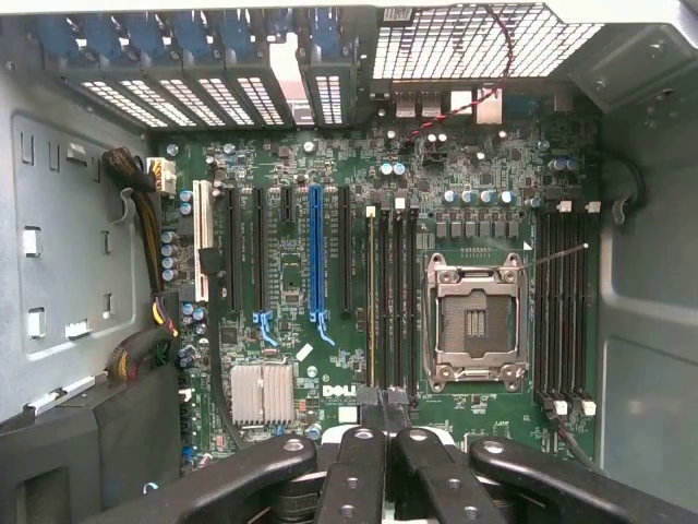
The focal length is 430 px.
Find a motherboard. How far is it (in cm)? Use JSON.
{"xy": [420, 264], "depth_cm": 31.8}
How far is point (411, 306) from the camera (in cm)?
31.6
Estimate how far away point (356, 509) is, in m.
0.07
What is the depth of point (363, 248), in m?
0.32
